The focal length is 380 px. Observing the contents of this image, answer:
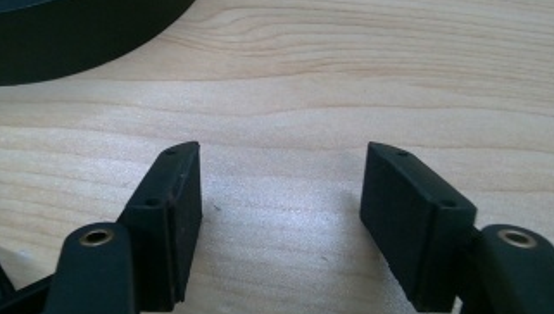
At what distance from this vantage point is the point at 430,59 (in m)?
0.144

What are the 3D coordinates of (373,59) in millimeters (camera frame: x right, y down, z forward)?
(36, -36, 142)

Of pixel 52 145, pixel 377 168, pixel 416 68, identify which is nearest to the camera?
pixel 377 168

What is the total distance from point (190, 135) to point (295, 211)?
4.2 centimetres

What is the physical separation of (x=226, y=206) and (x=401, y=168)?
2.03 inches

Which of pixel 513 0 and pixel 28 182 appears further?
pixel 513 0

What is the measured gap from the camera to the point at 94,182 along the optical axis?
11.1 centimetres

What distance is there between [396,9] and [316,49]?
0.136ft

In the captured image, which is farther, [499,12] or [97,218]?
[499,12]

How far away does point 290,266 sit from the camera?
0.103 metres

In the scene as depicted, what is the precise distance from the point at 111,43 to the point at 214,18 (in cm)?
4.2

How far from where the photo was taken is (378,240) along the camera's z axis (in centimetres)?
9.3

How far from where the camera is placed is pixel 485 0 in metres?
0.162

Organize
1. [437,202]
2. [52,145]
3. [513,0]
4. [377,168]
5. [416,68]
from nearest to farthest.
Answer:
[437,202], [377,168], [52,145], [416,68], [513,0]

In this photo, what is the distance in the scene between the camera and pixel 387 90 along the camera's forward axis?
13.5cm

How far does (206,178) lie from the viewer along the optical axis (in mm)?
114

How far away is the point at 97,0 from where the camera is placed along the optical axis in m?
0.114

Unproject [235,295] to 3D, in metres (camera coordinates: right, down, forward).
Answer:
(-0.011, 0.037, 0.098)

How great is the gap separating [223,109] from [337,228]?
54mm

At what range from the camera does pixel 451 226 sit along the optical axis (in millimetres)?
69

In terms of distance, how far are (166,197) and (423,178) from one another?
0.166 ft

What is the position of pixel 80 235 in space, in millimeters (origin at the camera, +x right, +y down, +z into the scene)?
(-34, 13, 62)

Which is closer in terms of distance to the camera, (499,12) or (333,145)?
(333,145)
